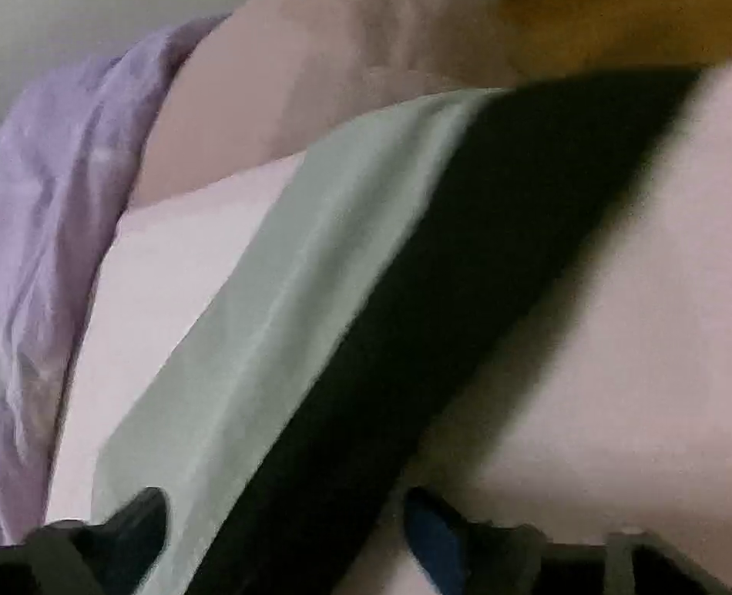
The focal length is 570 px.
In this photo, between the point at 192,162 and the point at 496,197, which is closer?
the point at 496,197

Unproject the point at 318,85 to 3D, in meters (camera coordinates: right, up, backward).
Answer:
(-0.025, 0.126, -0.324)

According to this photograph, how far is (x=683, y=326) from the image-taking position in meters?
0.119

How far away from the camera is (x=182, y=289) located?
30.7cm

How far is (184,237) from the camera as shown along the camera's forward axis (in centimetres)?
32.6

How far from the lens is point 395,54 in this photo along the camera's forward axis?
1.083ft

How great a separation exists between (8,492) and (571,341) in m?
0.435

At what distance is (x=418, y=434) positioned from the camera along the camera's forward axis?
6.36 inches

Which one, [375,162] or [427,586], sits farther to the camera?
[375,162]

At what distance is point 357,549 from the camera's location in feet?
0.530

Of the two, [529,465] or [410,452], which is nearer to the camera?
[529,465]

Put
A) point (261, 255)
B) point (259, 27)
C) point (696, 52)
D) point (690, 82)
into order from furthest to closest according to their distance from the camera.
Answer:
point (696, 52)
point (259, 27)
point (261, 255)
point (690, 82)

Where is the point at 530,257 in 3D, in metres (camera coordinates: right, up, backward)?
(0.045, 0.011, -0.153)

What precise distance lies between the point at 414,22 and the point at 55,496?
42.4cm

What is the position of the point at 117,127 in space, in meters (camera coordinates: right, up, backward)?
(-0.212, 0.155, -0.458)

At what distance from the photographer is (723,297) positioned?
0.113 metres

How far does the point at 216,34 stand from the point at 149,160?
0.122 metres

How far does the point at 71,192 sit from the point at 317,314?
13.53 inches

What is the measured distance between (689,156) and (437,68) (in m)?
0.232

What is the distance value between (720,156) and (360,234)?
12.2cm

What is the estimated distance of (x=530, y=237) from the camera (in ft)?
0.505

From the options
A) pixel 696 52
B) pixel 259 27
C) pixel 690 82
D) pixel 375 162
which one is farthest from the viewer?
pixel 696 52

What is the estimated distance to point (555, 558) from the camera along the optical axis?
0.082 metres
